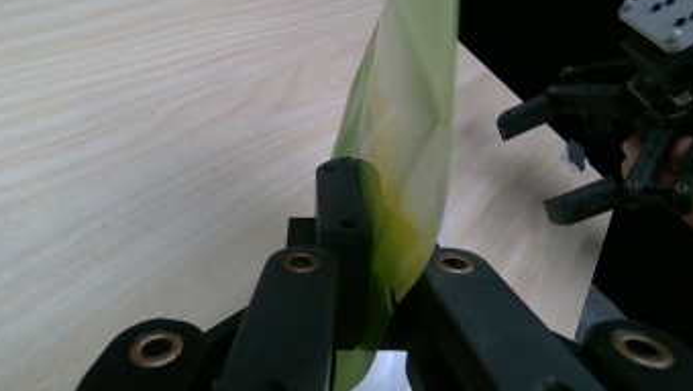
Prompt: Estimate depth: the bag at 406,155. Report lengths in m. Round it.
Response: approx. 0.08 m

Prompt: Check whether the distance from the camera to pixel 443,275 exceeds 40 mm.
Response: yes

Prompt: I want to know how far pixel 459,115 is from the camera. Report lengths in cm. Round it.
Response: approx. 41 cm

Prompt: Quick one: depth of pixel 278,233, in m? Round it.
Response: approx. 0.23 m

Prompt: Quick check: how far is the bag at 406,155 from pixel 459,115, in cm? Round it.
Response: approx. 35 cm

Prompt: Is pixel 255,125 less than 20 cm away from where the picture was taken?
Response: no

